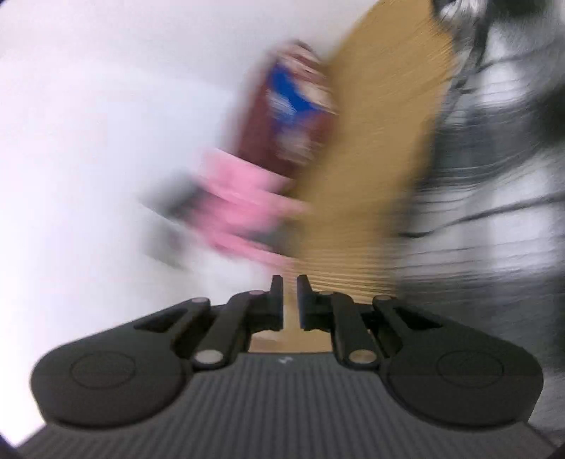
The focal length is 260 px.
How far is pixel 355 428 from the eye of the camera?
0.039 meters

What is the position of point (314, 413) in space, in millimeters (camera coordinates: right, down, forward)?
(5, 33, 43)

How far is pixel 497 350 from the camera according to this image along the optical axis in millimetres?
52

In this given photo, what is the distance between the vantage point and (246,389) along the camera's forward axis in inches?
1.97

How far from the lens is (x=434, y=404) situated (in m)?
0.041

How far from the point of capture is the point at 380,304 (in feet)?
0.303

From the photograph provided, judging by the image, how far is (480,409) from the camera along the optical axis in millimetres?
35

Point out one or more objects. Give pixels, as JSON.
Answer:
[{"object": "table", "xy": [371, 176]}, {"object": "plaid garment", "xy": [494, 159]}]

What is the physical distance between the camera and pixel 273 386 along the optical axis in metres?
0.051

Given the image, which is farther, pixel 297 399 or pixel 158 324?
pixel 158 324

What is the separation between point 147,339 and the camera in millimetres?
64

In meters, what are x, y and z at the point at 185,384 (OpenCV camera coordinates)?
(-0.023, 0.032, 0.050)

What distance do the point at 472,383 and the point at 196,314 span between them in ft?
0.280

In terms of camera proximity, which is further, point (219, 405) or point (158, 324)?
point (158, 324)

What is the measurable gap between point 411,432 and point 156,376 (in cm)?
5.6

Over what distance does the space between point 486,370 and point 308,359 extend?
0.156 feet

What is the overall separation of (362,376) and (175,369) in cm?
4.4
